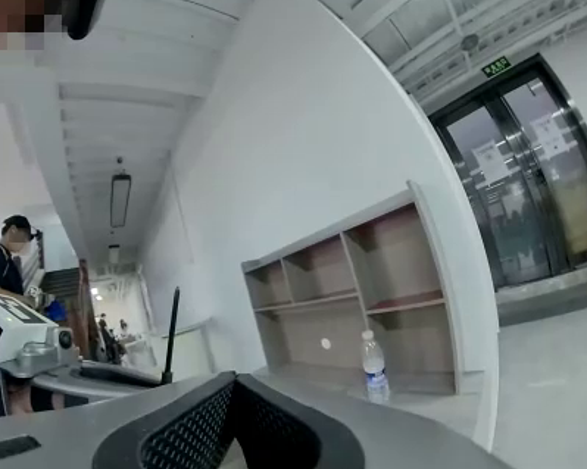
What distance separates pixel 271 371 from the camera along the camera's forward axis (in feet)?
3.21

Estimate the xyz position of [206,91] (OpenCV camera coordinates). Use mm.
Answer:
(-599, -1103, 1474)

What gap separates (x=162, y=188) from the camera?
2.30 m

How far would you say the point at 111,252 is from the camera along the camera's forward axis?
299.7 cm

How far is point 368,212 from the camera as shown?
760mm

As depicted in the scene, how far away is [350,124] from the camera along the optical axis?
0.81 m

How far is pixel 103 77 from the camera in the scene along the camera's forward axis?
0.96 metres

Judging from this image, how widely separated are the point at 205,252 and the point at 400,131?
147.5 cm

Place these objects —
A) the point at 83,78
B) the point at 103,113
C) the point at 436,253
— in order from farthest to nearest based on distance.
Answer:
the point at 103,113
the point at 83,78
the point at 436,253

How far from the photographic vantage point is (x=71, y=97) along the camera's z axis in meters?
1.02

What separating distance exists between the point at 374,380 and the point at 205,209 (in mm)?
1499

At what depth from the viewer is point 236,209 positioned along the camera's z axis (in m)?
1.32

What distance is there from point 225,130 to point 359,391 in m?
1.54

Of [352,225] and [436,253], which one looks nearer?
[436,253]

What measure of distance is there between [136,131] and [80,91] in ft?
2.02

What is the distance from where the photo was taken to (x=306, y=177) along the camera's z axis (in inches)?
37.72

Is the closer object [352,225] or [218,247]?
[352,225]

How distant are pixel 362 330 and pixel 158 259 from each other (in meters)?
2.79

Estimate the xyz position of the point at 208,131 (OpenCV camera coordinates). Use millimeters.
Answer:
(-593, -776, 1502)

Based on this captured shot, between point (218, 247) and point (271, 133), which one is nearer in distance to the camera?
point (271, 133)

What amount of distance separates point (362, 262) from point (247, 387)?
0.72 metres

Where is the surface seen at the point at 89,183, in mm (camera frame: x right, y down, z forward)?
(-2174, -646, 1786)

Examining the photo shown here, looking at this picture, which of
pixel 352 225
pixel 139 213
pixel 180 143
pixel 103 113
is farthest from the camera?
pixel 139 213
